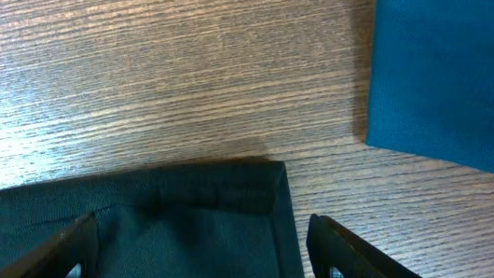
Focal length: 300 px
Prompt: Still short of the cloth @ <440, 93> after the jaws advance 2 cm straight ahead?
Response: Yep.

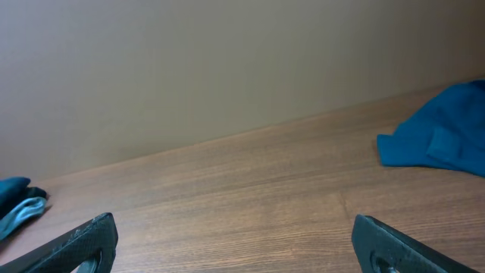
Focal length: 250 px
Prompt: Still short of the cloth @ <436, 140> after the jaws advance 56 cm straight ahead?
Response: Nope.

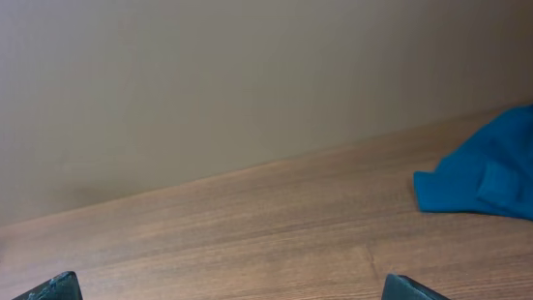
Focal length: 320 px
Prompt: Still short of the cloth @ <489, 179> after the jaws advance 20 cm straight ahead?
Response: Yep.

